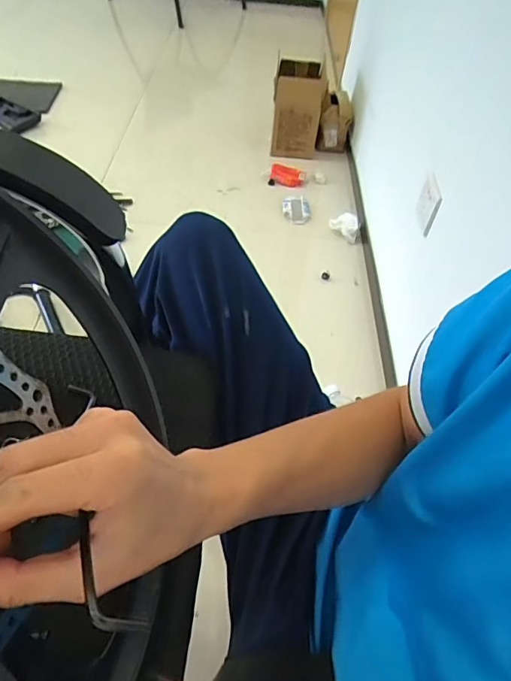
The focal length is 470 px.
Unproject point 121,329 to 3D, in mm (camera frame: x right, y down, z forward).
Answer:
(-110, -9, 386)

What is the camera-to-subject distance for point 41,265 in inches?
13.66

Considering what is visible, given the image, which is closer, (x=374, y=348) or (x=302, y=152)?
(x=374, y=348)

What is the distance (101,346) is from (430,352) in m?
0.254

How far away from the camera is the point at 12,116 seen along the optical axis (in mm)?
1602

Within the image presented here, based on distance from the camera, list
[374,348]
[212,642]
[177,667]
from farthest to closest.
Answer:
[374,348] → [212,642] → [177,667]

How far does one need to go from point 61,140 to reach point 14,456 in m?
1.727

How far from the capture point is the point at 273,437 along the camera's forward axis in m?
0.340

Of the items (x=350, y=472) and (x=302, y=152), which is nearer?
(x=350, y=472)

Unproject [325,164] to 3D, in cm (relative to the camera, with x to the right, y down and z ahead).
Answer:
(23.7, -59.4, 159.0)

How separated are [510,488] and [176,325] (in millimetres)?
370

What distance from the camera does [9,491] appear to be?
19.3 cm

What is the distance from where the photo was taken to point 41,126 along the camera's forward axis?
5.414 ft

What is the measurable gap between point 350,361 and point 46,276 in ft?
2.786

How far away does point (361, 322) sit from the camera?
1.152 metres

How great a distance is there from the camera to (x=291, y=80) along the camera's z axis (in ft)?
4.314

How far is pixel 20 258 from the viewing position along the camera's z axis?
33.6 centimetres

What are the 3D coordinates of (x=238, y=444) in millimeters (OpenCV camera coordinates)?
(-11, 71, 320)

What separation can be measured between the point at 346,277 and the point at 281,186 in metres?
0.424

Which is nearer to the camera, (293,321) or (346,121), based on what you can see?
(293,321)

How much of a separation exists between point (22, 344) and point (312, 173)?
128.8 centimetres

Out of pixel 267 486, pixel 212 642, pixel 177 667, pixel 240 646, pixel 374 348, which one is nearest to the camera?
pixel 267 486

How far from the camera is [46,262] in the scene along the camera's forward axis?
1.146ft
